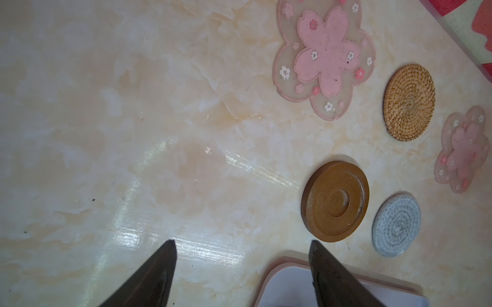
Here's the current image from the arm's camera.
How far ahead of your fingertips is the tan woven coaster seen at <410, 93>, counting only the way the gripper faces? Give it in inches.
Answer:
8.1in forward.
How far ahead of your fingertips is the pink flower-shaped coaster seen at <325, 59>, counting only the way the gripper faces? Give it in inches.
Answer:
7.1in forward.
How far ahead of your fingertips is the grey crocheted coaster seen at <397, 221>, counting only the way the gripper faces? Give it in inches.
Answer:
5.6in forward.
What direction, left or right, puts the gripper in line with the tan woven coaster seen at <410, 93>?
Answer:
I'm going with right.
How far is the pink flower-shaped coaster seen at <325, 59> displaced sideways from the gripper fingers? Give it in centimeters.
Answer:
10.8cm right, more or less.
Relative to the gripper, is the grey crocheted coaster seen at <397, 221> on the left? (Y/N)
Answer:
N
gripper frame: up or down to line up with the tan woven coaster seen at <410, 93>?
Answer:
It's up.
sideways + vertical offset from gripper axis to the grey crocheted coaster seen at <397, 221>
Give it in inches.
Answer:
It's 10.3in right and 5.5in down.
